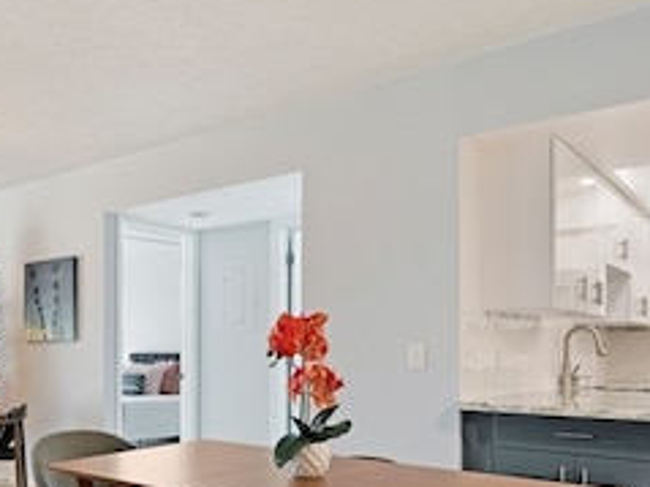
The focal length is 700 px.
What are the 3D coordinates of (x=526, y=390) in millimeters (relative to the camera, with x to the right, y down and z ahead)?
(993, 802, 4030)

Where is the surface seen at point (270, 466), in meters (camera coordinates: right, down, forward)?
(-0.18, 0.73, 2.25)

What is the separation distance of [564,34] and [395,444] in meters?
1.90

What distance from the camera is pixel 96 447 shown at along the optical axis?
257 centimetres

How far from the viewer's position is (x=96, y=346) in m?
4.81

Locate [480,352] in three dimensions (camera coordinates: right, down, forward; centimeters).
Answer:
(68, 54, 359)

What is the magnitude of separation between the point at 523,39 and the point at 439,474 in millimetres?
2008

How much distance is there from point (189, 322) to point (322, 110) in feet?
8.82

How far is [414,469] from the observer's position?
7.67 feet

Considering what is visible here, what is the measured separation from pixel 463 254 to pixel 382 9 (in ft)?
3.73

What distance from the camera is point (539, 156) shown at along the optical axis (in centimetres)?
360

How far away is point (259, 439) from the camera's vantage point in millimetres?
5679

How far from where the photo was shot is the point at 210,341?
19.6ft

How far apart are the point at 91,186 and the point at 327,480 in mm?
3552

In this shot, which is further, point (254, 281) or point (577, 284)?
point (254, 281)

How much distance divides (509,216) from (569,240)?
0.29 m

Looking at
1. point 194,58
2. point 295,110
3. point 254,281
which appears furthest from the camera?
point 254,281

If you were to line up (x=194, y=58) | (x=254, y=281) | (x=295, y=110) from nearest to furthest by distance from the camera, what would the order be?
(x=194, y=58)
(x=295, y=110)
(x=254, y=281)

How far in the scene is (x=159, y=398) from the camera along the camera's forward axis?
5.97m

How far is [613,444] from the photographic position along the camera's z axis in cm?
311

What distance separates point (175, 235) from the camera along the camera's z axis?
5794 mm
